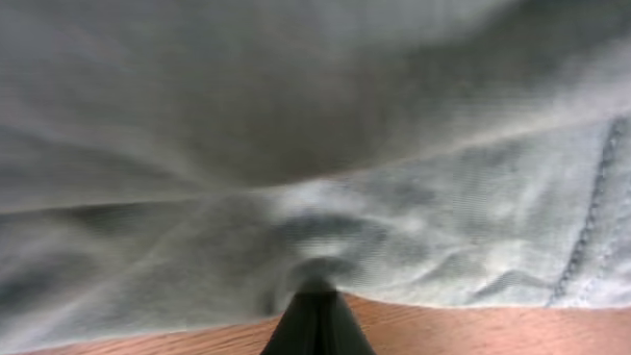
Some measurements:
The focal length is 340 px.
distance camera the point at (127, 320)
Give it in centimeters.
about 9.5 centimeters
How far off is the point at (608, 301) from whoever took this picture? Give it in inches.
about 4.2 inches
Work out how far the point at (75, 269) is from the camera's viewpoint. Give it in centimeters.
about 8.7 centimeters
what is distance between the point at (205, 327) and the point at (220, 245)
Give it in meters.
about 0.030 meters
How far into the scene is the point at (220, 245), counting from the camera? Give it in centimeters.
about 8.8 centimeters
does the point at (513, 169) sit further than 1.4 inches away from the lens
yes
